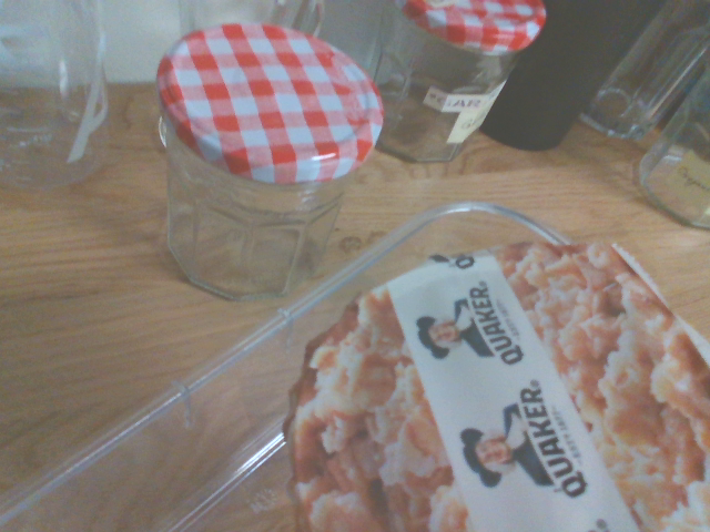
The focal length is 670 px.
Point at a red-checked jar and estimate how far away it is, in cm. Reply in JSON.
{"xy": [265, 156], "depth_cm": 23.3}
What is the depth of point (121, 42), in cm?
36.4
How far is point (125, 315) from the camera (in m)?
0.291
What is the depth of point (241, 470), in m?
0.263
